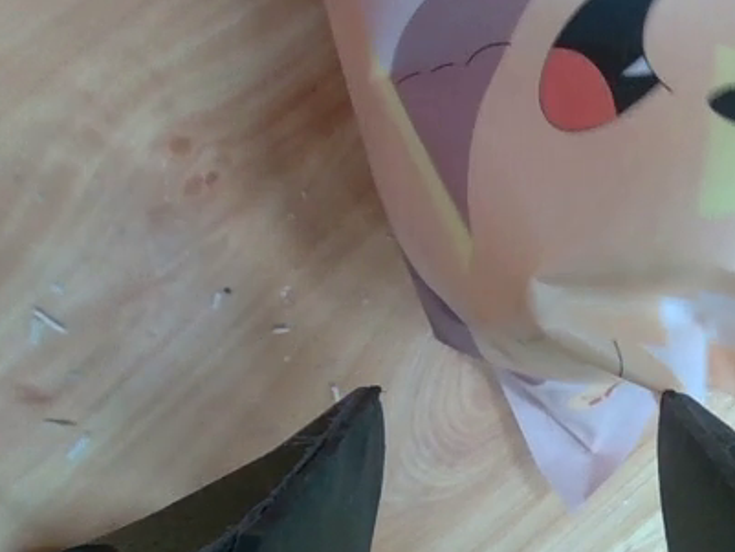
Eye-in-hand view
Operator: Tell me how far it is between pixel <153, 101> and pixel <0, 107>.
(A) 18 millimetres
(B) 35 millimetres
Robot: (B)
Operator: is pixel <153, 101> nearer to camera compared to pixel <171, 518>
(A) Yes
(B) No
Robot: (B)
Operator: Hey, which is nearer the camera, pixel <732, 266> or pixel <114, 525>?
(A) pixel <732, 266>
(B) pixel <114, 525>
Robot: (A)
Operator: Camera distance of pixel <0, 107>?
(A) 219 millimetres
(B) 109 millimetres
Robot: (A)
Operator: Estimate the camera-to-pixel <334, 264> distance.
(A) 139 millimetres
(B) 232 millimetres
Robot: (B)
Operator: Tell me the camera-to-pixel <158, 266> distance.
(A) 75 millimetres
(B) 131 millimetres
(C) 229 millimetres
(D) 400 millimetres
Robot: (C)
